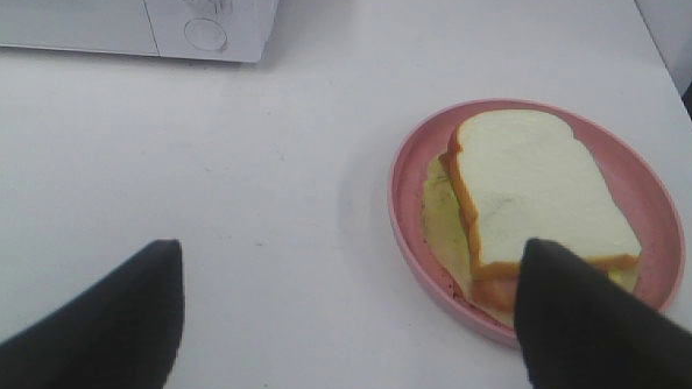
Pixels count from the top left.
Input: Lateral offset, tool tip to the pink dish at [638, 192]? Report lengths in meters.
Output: right by 0.221
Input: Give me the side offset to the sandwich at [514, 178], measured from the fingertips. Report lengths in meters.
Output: right by 0.117
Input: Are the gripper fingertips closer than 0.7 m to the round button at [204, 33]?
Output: yes
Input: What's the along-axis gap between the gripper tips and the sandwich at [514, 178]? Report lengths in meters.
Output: 0.261
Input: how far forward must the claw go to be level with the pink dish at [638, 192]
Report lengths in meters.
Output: 0.290
